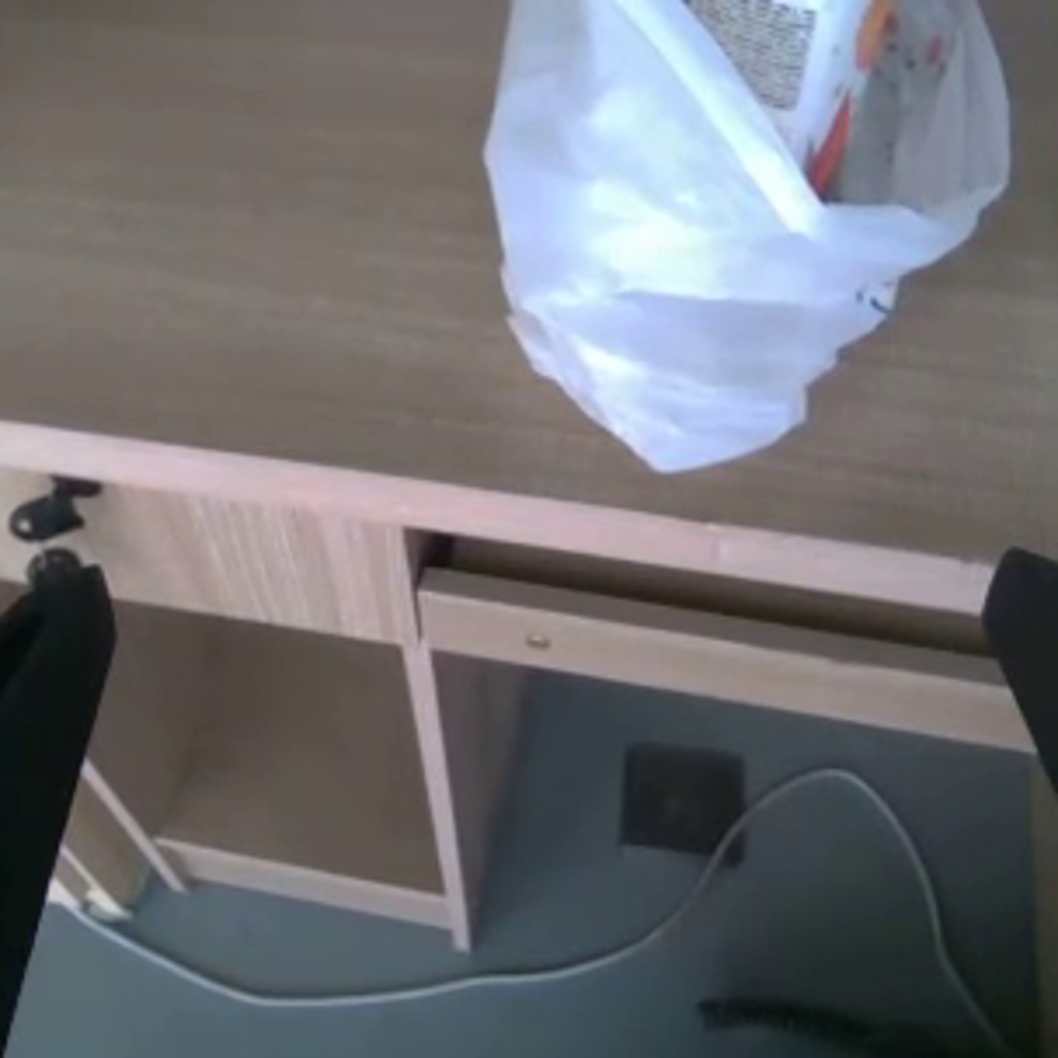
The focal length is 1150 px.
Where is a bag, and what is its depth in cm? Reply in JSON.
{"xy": [722, 210], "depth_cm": 31.7}
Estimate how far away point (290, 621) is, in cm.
55.5
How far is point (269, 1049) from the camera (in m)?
1.00
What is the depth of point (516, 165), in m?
0.35
